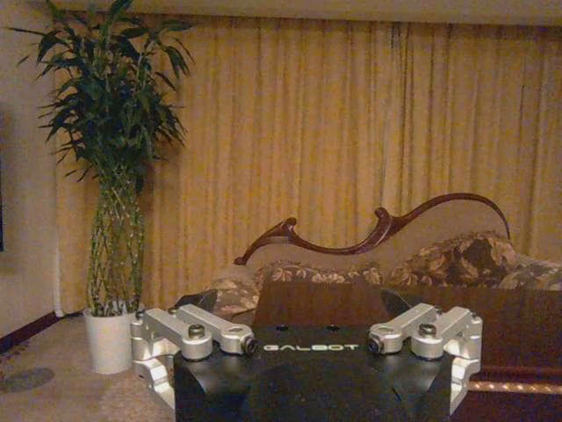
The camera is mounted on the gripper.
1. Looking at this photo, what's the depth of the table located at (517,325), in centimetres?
69.3
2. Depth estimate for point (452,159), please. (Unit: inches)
103.6
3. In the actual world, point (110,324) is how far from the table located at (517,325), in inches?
75.0
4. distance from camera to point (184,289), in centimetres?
262.8
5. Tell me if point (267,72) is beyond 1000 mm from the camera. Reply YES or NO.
YES.
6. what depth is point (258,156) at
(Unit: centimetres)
261.1
